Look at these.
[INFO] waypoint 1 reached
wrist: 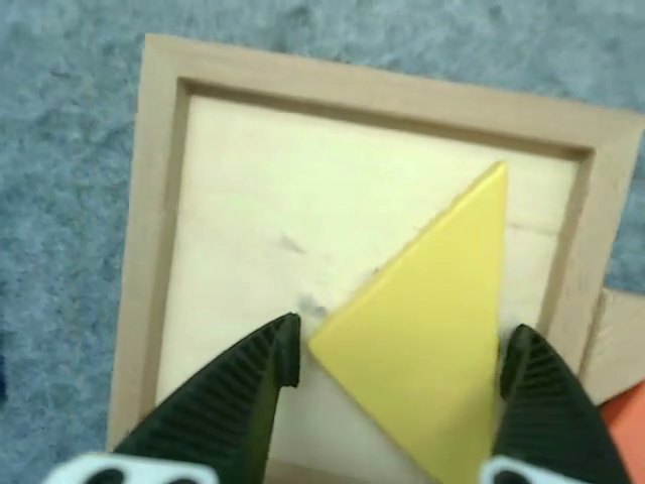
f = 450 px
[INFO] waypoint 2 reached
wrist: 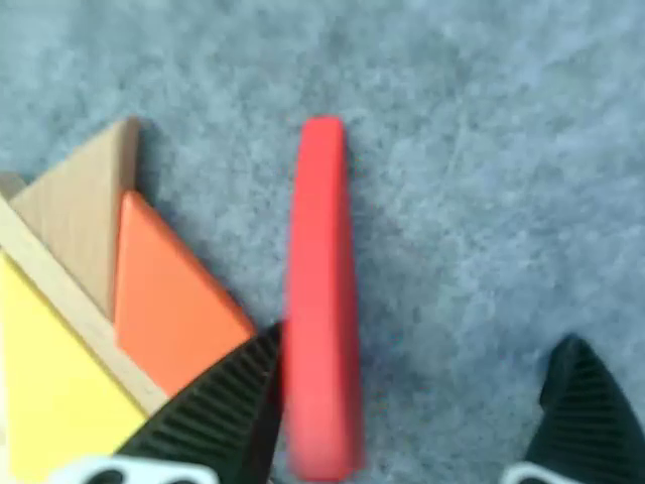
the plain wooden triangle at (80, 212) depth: 96 millimetres
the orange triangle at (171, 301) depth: 101 millimetres
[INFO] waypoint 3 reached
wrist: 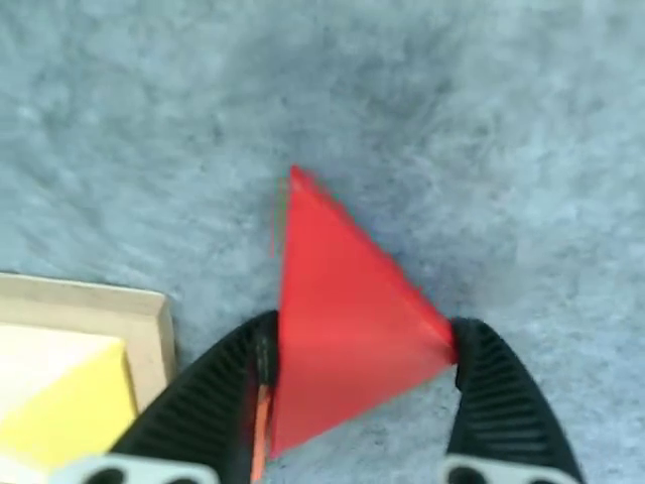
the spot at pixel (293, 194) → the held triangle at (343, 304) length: 28 millimetres
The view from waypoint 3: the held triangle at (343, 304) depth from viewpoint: 101 millimetres
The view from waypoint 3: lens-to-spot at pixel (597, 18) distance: 74 millimetres
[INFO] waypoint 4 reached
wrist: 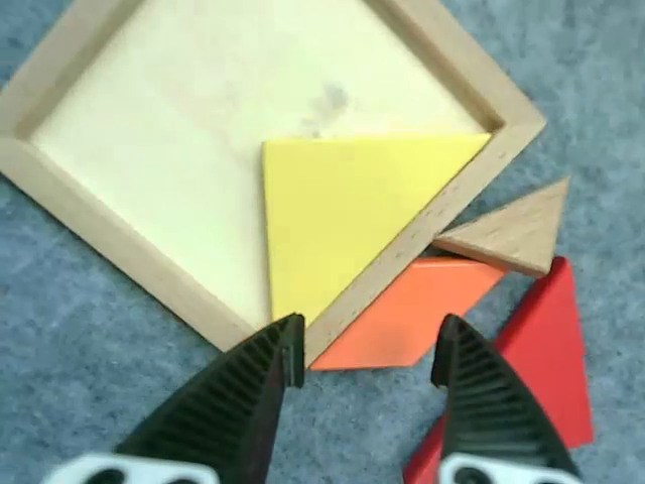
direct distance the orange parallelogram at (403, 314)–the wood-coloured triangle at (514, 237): 41 millimetres
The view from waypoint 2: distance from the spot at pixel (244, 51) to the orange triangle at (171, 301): 55 millimetres
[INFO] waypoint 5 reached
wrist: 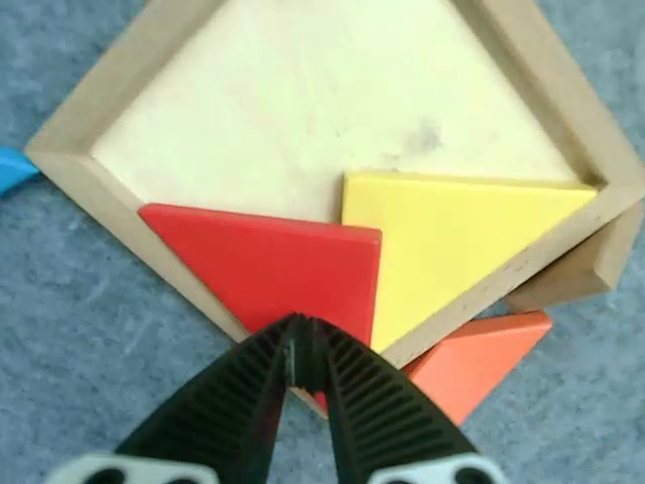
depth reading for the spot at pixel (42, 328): 147 millimetres
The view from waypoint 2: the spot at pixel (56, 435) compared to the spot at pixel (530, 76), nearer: the spot at pixel (530, 76)
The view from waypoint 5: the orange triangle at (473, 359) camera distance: 141 millimetres
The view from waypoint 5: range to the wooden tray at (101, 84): 113 millimetres
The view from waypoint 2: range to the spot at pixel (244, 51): 89 millimetres
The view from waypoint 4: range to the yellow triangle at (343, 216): 137 millimetres
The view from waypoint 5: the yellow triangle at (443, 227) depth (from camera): 125 millimetres
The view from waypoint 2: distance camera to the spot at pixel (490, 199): 95 millimetres
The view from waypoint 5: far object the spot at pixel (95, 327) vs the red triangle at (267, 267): the spot at pixel (95, 327)
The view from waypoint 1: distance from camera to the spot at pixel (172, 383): 134 millimetres
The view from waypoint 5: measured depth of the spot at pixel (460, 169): 126 millimetres
